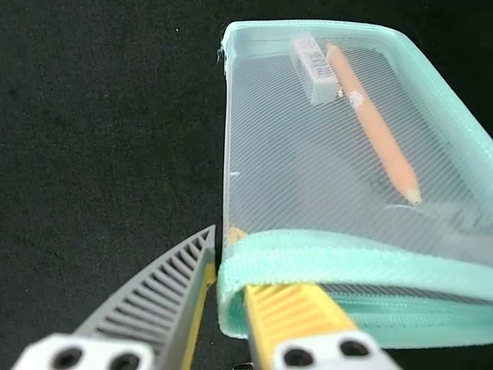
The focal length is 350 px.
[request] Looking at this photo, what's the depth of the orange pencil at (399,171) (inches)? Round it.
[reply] 7 in, roughly.
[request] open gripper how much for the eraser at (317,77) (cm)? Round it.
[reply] Roughly 2 cm.
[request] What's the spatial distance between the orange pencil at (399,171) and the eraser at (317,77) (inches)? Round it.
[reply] Close to 3 in.
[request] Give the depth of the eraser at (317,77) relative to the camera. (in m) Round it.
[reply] The depth is 0.20 m.
